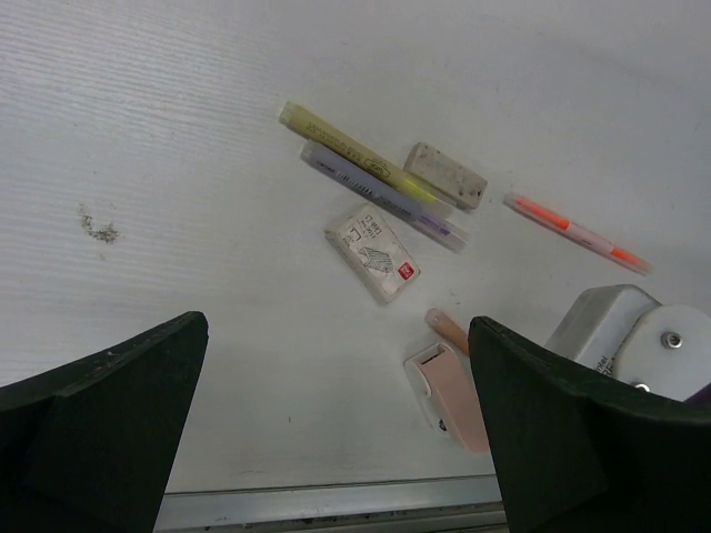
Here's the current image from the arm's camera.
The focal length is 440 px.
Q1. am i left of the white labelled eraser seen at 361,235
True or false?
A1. true

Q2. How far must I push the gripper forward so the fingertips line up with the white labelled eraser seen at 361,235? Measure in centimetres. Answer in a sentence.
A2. Depth-wise, along the approach, the white labelled eraser seen at 361,235 lies in front of the fingers by 9.2 cm.

